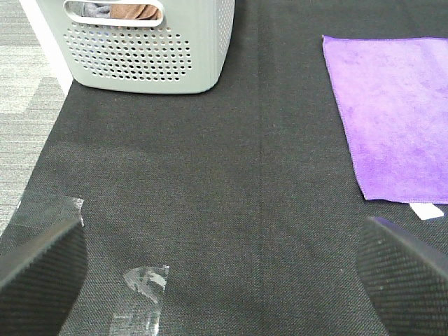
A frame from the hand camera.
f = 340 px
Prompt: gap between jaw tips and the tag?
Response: 33.4 centimetres in a straight line.

